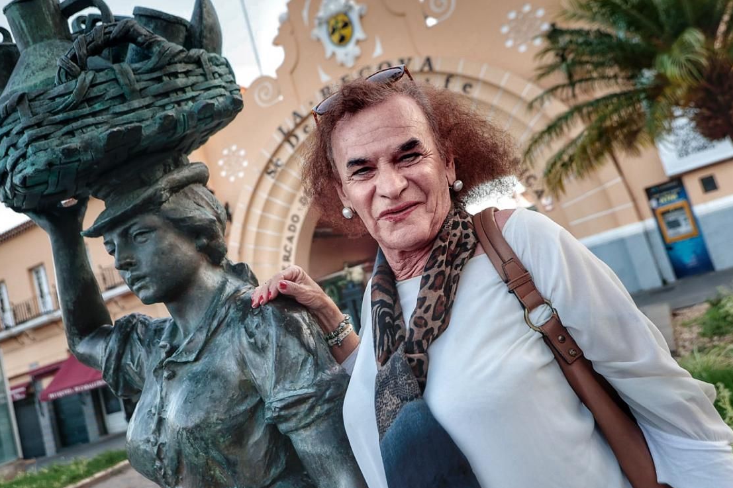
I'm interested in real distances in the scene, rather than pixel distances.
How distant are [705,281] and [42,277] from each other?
21.0 metres

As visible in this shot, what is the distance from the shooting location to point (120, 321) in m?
1.96

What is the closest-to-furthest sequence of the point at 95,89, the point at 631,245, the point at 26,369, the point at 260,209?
the point at 95,89 < the point at 631,245 < the point at 260,209 < the point at 26,369

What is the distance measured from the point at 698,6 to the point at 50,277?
2104cm

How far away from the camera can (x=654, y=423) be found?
1297 millimetres

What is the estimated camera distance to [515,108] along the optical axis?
13.7 meters

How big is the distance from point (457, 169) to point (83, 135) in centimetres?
96

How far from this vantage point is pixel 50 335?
21.8 m

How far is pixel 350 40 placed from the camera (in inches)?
592

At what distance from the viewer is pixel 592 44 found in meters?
9.83

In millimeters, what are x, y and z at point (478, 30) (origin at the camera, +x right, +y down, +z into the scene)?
(2602, -4974, 14175)

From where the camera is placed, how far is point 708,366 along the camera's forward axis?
5.90m

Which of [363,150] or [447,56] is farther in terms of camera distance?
[447,56]

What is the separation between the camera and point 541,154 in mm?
13359

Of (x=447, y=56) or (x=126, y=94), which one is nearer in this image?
(x=126, y=94)

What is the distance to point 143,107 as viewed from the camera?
151 centimetres

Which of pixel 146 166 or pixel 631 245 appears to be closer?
pixel 146 166

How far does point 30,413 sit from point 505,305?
25528 mm

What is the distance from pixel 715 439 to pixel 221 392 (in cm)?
114

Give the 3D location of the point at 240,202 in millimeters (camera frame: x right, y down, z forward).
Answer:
(-3257, -1082, 15802)

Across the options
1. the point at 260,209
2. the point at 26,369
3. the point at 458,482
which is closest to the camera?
the point at 458,482

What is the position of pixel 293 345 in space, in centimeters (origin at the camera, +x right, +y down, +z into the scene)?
(-19, 26, 158)

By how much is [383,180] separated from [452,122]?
12.1 inches
